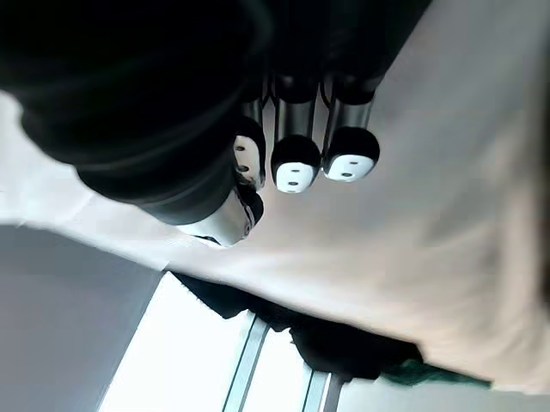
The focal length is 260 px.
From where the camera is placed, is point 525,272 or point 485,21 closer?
point 485,21

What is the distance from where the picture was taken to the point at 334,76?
76 millimetres

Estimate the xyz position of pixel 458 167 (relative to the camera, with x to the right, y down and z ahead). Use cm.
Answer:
(10.8, -2.8, 14.7)

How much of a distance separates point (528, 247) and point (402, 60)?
0.17 m

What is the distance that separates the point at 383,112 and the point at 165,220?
0.12 metres

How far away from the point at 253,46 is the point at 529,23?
0.365ft

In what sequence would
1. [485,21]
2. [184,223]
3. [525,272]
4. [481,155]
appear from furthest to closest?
[525,272], [481,155], [485,21], [184,223]

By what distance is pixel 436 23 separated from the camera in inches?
3.89

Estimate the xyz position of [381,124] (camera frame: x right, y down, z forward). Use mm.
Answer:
(60, -48, 136)

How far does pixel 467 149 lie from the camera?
13.7cm

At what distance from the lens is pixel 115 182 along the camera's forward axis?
1.99 inches

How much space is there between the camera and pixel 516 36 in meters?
0.10

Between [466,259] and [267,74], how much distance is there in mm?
211

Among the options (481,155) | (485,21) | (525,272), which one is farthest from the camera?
(525,272)

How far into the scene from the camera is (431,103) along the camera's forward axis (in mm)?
122

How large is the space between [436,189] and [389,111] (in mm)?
64

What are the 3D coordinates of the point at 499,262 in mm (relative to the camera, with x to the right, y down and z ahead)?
(175, 35, 194)

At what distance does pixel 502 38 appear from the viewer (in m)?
0.10

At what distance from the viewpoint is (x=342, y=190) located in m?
0.18

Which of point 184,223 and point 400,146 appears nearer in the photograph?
point 184,223

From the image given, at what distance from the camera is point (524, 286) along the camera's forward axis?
0.20m

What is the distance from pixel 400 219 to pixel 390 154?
56 mm

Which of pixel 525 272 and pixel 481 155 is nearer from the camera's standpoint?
pixel 481 155
